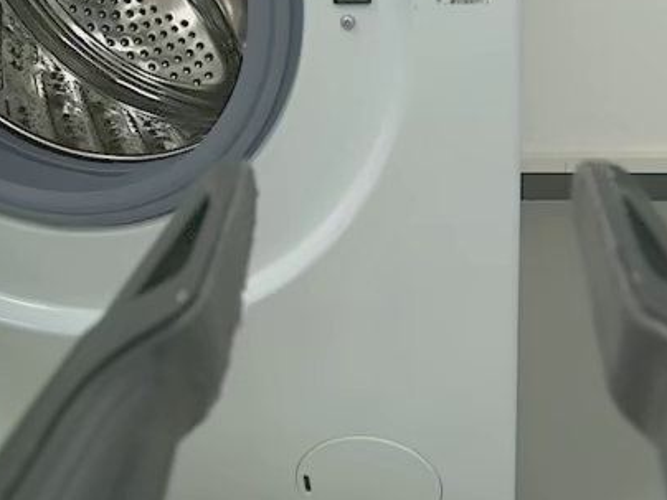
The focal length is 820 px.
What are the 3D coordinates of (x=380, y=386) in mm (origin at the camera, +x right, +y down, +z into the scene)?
(33, 97, 601)

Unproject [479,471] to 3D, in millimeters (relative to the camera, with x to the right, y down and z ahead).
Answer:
(109, 165, 632)

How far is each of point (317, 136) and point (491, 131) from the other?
11.2 centimetres

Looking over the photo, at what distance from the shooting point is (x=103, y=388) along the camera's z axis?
3.31 inches

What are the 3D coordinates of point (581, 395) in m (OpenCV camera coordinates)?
(0.252, 0.147, 0.839)

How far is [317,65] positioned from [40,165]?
23.9cm

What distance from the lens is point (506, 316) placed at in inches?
21.52

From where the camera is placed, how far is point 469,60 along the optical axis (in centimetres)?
44.9

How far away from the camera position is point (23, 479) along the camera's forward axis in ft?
0.25

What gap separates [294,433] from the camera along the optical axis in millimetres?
641

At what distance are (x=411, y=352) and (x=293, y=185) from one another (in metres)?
0.14

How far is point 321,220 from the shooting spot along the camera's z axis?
0.54 meters

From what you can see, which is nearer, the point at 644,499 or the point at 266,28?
the point at 266,28

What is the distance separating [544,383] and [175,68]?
0.53m

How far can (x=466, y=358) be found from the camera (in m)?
0.57

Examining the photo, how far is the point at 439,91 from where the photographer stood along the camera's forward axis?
1.519ft

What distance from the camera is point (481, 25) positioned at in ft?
1.43

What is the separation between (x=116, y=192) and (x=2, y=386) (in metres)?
0.20

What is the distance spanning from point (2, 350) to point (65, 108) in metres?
0.30
